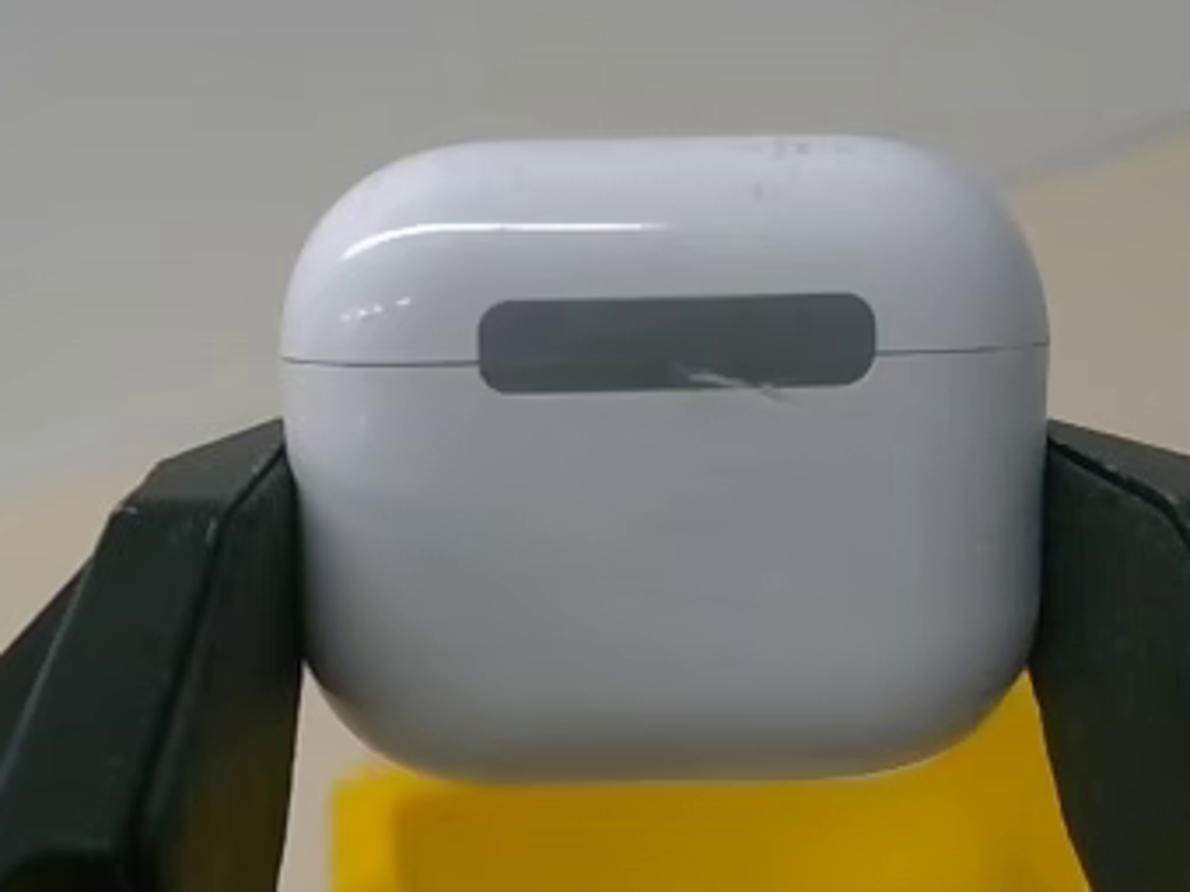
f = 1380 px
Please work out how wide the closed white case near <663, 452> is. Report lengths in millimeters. The closed white case near <663, 452>: about 48 millimeters.
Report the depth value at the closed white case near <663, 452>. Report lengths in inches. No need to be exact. Estimated at 3 inches.
